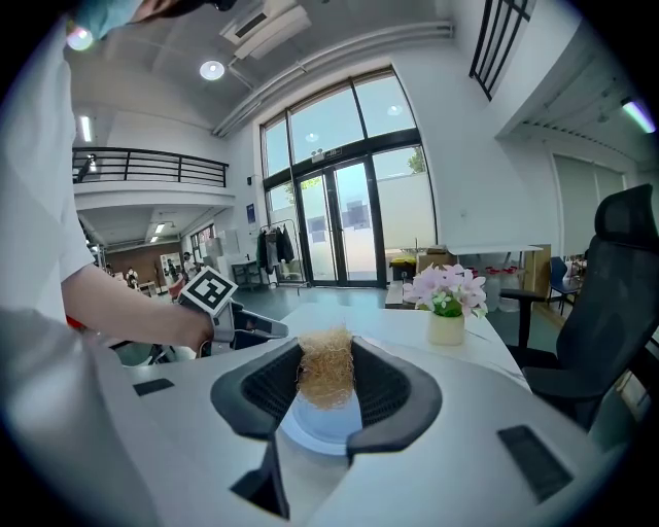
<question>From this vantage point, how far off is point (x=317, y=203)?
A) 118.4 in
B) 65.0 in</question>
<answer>A) 118.4 in</answer>
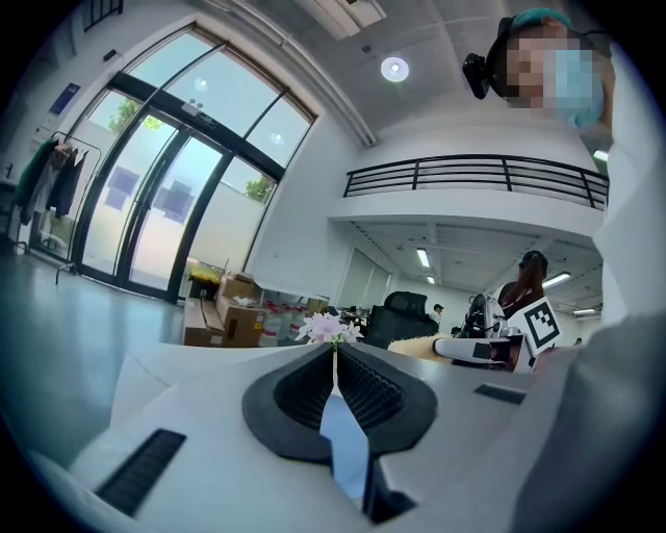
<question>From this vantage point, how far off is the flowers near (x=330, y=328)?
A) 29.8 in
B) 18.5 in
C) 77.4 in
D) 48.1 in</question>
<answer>B) 18.5 in</answer>
